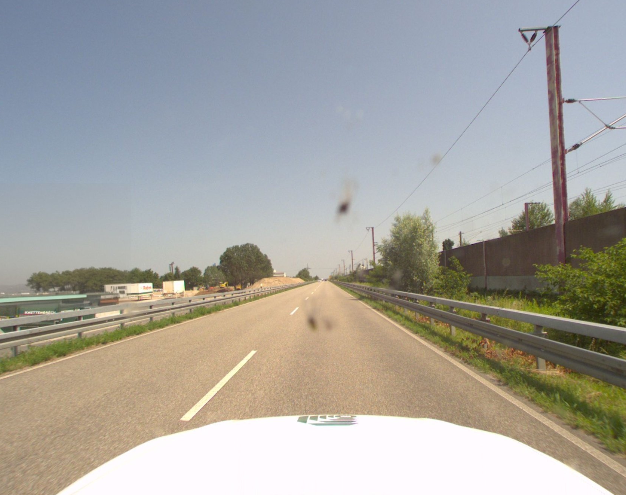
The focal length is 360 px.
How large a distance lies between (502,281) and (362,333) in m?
14.4

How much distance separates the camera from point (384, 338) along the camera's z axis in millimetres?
8989

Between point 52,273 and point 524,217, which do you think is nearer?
point 52,273

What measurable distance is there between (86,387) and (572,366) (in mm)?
6660

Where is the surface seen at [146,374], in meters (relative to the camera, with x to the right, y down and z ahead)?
(-2.72, 2.06, 5.89)

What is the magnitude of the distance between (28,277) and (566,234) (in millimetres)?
41740

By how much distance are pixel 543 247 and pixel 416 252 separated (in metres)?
8.12

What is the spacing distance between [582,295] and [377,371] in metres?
4.65

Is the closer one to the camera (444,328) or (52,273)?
(444,328)

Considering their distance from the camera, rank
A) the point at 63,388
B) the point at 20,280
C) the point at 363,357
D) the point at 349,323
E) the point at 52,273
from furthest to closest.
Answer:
the point at 52,273 → the point at 20,280 → the point at 349,323 → the point at 363,357 → the point at 63,388

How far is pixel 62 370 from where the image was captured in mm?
6415

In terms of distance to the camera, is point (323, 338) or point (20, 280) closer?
point (323, 338)

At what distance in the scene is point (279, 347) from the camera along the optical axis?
8.06m

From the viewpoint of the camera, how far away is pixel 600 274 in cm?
706

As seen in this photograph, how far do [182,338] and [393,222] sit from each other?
19.1 m

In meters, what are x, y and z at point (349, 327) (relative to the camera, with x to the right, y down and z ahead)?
(1.15, 2.47, 11.07)

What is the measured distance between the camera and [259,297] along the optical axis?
3057 cm

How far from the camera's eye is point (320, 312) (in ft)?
52.2

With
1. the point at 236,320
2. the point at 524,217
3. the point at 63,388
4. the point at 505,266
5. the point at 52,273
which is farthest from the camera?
the point at 524,217

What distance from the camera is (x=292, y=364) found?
248 inches

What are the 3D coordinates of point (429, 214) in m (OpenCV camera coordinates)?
(7.59, -2.10, 23.66)

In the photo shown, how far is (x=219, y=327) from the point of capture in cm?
1183

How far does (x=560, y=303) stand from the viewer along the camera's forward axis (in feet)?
26.2
